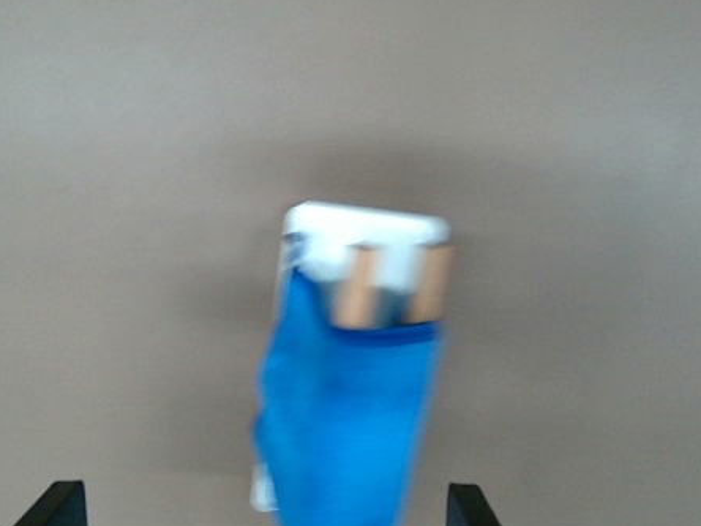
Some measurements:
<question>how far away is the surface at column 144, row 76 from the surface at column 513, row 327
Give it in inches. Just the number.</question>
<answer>12.6</answer>
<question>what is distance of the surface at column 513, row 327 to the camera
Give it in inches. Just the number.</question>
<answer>18.5</answer>
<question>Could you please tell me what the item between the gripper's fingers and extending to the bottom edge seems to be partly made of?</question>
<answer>Possibly fabric or flexible plastic</answer>
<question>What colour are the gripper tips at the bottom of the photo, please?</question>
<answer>Black</answer>
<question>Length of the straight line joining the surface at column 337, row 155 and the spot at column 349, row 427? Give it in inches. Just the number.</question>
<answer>7.5</answer>
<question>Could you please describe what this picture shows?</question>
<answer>A blurry blue item with a white end and two tan strips appears against a plain greyish surface, with two dark gripper tips at the bottom edge.</answer>
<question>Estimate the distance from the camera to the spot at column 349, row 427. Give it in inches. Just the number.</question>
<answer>13.3</answer>
